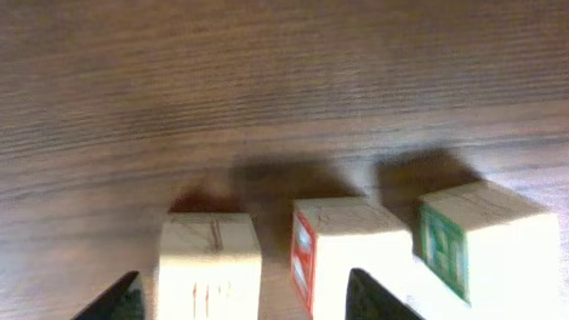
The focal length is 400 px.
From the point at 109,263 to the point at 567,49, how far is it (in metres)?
0.20

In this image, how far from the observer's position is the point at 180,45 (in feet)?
0.45

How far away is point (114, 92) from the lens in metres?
0.14

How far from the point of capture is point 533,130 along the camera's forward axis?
177 mm

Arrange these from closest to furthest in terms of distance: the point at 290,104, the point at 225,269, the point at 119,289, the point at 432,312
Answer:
the point at 119,289 → the point at 225,269 → the point at 290,104 → the point at 432,312

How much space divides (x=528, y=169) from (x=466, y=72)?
5.5 cm

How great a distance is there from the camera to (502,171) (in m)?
0.18

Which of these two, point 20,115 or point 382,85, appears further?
point 382,85

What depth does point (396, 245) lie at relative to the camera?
139 millimetres

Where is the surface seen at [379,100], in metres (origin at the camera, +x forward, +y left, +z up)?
(0.158, -0.037, 0.024)

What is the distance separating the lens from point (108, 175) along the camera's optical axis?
0.14 meters

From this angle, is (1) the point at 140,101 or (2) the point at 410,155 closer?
(1) the point at 140,101

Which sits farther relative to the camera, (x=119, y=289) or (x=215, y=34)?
(x=215, y=34)

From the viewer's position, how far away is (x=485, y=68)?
0.17 metres

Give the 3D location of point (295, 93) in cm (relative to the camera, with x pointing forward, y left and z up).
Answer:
(15.0, -0.4, 2.5)

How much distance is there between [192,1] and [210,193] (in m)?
0.07

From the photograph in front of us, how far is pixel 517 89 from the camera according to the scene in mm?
171

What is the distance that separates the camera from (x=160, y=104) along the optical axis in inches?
5.48

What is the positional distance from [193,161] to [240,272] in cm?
4.6

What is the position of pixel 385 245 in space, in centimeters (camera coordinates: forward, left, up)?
(13.8, -3.4, -2.9)

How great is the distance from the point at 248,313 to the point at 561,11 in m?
0.17

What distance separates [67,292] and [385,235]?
122mm

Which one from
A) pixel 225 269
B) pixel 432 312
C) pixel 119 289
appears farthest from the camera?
pixel 432 312
